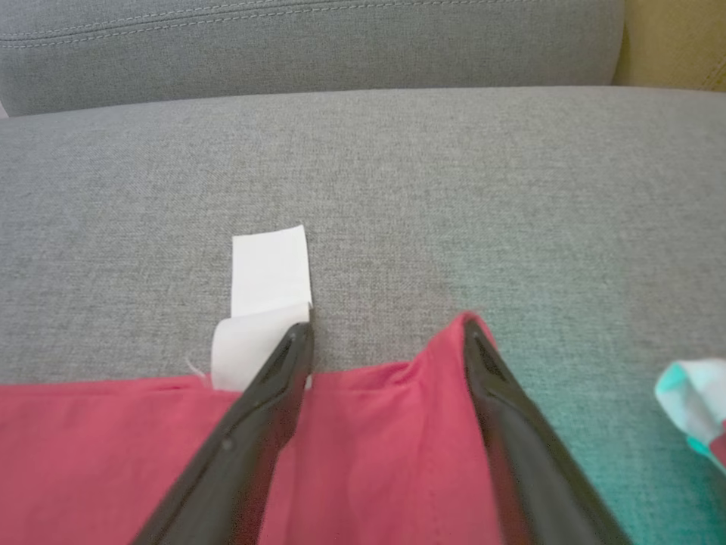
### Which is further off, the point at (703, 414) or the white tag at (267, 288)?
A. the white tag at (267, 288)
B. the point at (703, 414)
A

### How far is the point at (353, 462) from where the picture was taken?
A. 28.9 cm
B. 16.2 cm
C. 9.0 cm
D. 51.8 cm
C

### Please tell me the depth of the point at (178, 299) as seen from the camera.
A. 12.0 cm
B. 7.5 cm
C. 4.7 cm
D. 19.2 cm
A

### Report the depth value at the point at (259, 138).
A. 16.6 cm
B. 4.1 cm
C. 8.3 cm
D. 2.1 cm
A

